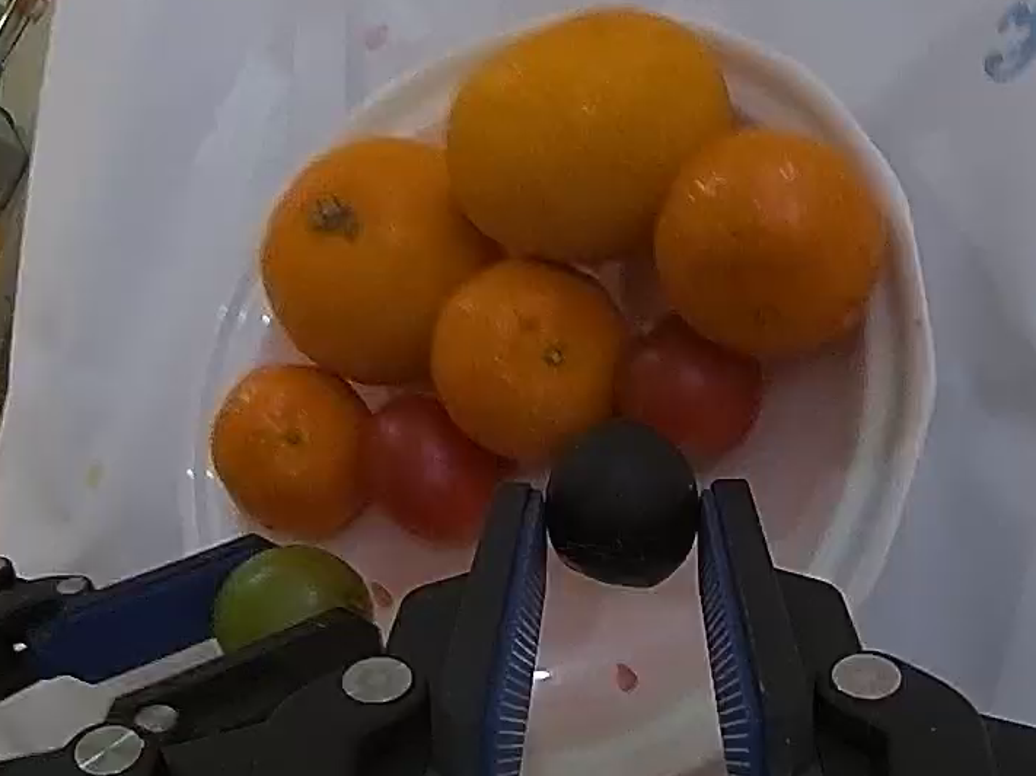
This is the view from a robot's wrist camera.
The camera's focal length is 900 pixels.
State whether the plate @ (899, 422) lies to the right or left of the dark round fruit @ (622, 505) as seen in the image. Right
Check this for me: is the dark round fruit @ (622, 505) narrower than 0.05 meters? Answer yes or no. Yes
